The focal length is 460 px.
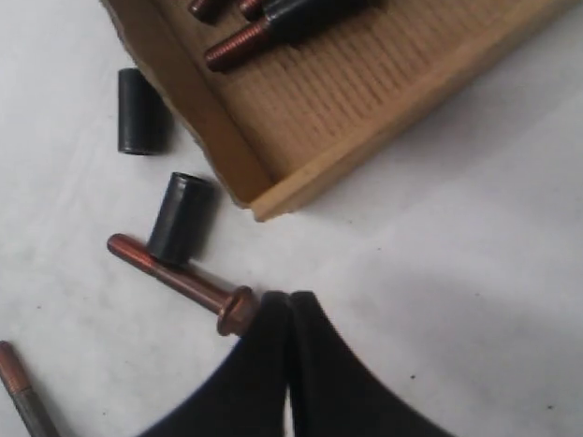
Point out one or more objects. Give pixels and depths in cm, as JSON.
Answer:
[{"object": "cardboard box", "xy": [365, 97], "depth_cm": 16.9}, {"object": "copper bolt", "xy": [182, 275], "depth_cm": 18.7}]

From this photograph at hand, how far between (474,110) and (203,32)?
11.3 centimetres

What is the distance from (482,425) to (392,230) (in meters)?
0.07

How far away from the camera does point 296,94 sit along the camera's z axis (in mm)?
177

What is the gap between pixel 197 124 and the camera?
15.6cm

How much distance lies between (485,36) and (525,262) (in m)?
0.08

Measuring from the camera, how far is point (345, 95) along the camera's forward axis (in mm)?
171

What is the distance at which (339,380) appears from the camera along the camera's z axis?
7.7 centimetres

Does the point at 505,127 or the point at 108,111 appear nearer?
the point at 505,127

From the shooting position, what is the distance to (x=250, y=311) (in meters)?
0.18

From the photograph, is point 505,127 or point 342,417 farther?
point 505,127

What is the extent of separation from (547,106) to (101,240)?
18.7cm

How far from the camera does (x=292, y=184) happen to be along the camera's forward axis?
13.6cm

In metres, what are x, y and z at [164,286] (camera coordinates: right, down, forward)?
(-0.055, 0.029, 0.199)

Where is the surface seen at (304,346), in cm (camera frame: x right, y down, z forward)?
(0.2, 2.4, 8.8)

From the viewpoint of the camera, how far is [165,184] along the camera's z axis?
198 mm

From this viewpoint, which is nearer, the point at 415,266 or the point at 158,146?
the point at 415,266

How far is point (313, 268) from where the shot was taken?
17.8 cm
